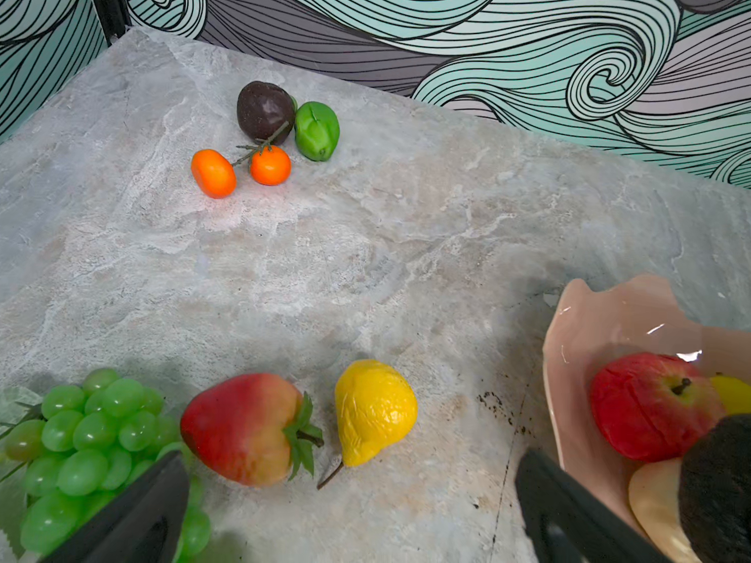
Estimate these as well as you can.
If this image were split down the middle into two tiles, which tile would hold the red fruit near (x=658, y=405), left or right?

right

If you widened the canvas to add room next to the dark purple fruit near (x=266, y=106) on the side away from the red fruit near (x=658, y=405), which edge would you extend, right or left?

left

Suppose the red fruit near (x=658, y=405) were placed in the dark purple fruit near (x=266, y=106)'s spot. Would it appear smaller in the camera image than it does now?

yes

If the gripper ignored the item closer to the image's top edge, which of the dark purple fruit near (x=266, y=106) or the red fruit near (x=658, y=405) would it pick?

the red fruit

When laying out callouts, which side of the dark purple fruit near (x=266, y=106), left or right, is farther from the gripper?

left

